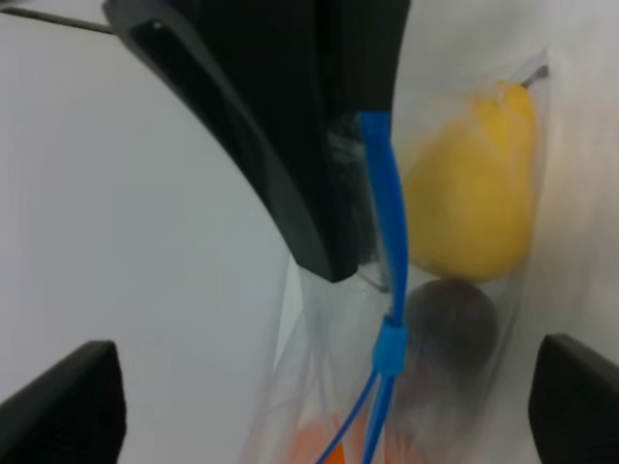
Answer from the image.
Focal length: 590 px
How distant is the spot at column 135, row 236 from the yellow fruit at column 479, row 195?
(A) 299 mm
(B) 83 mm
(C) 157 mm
A
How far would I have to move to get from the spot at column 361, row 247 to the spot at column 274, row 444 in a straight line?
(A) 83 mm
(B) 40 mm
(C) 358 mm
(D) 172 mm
C
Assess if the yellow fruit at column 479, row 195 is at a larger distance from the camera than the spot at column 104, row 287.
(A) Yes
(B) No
B
